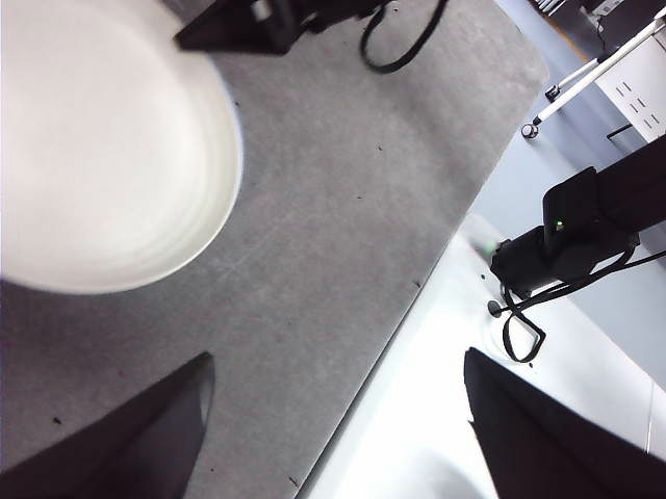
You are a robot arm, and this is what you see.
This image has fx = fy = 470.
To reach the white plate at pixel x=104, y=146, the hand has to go left.
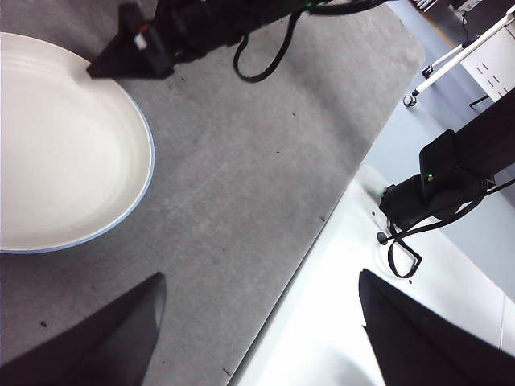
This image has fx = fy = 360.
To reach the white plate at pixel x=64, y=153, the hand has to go left.
